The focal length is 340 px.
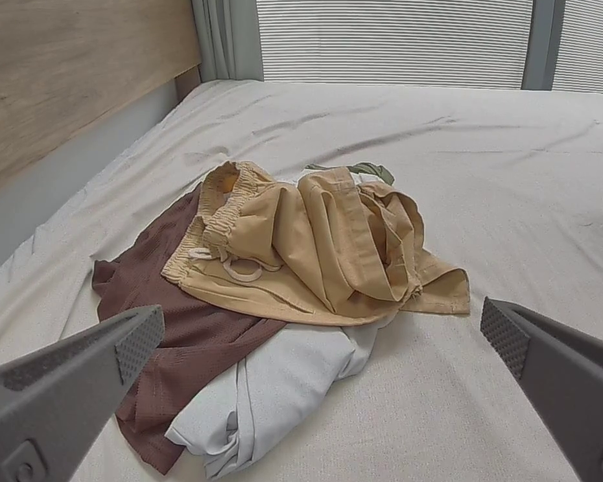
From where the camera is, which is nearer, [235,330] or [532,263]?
[235,330]

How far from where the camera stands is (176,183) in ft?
2.13

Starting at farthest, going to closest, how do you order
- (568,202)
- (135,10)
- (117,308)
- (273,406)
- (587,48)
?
(587,48)
(135,10)
(568,202)
(117,308)
(273,406)

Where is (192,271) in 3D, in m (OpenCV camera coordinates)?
(-0.130, 0.039, 0.405)

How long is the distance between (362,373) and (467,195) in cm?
42.0

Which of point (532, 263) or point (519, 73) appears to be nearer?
point (532, 263)

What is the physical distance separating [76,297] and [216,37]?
1.17m

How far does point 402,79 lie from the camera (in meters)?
1.35

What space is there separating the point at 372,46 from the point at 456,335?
1.30 metres

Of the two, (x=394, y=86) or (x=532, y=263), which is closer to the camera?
(x=532, y=263)

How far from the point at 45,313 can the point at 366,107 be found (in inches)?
38.84

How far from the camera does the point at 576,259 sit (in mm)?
458

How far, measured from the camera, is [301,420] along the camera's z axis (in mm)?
317

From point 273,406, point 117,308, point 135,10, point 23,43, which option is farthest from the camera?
point 135,10

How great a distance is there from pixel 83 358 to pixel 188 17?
1.41 m

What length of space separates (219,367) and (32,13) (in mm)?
690

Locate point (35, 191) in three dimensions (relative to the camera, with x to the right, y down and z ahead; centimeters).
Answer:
(-52.9, -6.5, 56.7)

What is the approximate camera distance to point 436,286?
44.9 cm

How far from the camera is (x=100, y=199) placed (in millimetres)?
588

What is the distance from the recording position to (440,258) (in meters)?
0.50

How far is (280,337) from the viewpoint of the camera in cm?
35.8

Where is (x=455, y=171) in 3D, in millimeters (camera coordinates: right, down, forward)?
(337, -140, 681)

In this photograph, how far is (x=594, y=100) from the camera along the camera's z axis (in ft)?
3.61
